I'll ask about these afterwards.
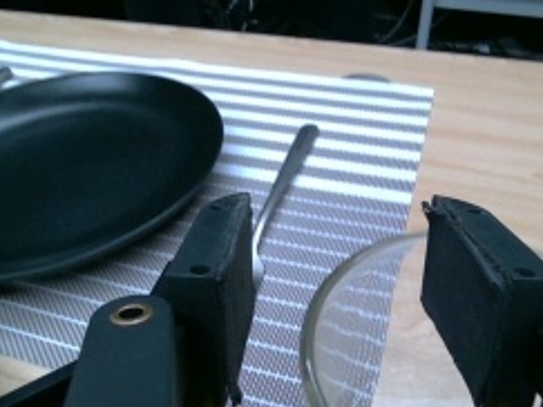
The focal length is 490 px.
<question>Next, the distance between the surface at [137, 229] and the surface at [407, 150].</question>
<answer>Best guess: 18.2 centimetres.</answer>
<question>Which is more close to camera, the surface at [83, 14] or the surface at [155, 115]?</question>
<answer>The surface at [155, 115], by the look of it.</answer>
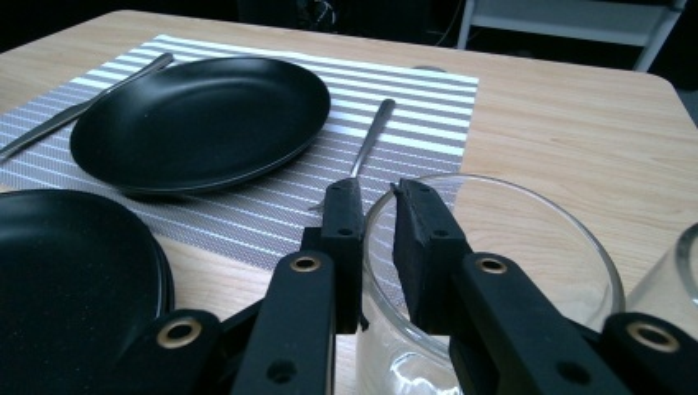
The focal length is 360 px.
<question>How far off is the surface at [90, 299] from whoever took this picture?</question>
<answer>I'd say 18.8 centimetres.</answer>
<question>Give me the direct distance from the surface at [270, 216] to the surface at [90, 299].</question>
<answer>About 11.1 centimetres apart.</answer>
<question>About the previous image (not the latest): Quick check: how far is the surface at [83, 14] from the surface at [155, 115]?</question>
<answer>Around 131.5 centimetres, point to point.</answer>
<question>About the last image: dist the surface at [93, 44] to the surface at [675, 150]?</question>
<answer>67.6 centimetres or so.</answer>
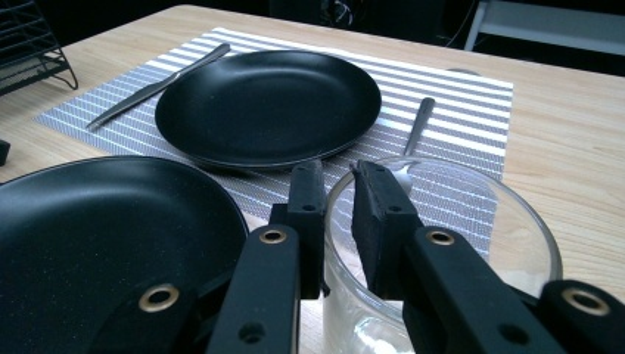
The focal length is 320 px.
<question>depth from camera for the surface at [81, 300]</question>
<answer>That's 17.9 centimetres.</answer>
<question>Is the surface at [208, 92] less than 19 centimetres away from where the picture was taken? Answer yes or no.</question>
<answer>no</answer>
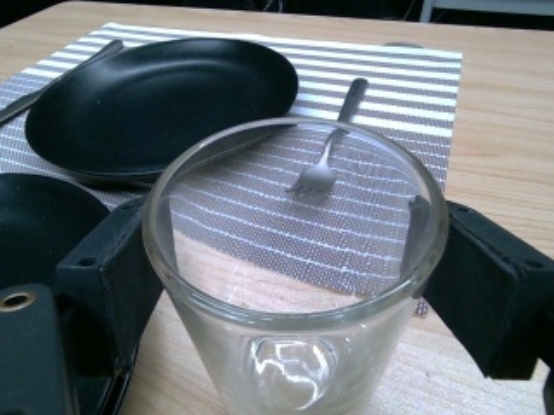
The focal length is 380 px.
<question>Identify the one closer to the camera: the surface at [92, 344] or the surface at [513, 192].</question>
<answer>It's the surface at [92, 344].</answer>
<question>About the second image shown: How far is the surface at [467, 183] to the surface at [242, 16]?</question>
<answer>approx 149.6 centimetres</answer>
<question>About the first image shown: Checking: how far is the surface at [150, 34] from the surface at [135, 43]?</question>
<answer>approx 2.4 centimetres</answer>
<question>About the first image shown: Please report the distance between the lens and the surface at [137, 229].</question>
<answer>24.3 centimetres from the camera.</answer>
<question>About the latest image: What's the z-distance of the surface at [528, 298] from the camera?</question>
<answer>Looks like 7.1 centimetres.</answer>
